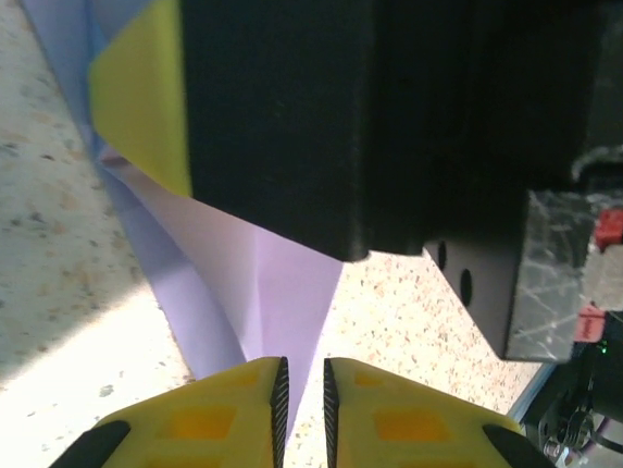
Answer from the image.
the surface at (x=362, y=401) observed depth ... 7.0 cm
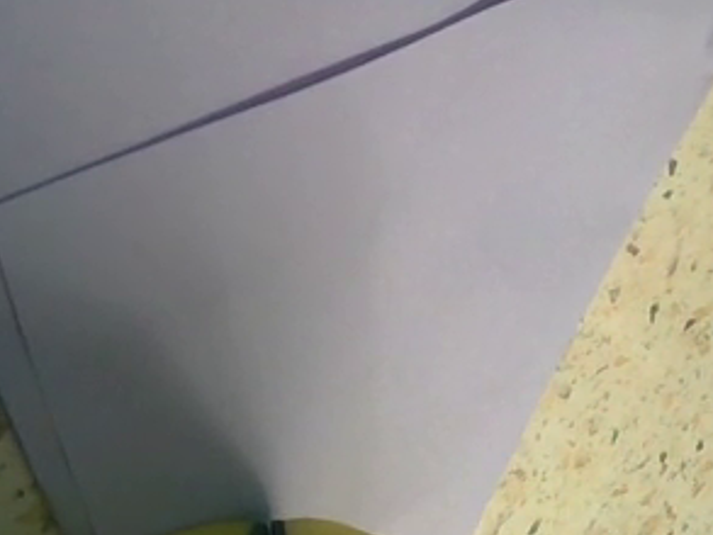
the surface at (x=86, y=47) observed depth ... 6.6 cm
